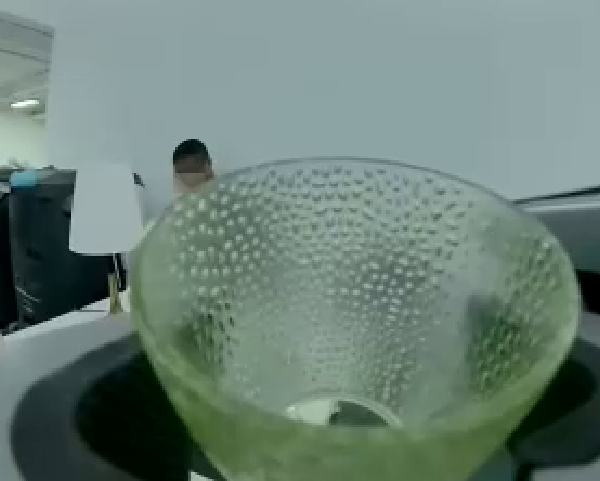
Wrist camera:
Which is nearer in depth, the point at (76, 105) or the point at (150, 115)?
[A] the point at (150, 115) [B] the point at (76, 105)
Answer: A
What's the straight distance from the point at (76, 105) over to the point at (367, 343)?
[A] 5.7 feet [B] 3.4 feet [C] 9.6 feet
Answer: C
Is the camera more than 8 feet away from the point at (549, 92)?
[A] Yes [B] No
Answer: B
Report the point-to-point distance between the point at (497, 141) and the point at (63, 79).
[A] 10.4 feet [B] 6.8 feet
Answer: A
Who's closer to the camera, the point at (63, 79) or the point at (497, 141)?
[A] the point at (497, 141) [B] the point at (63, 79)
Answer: A
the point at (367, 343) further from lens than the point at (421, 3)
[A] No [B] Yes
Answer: A
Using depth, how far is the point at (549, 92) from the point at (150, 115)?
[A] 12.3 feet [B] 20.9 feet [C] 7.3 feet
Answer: C
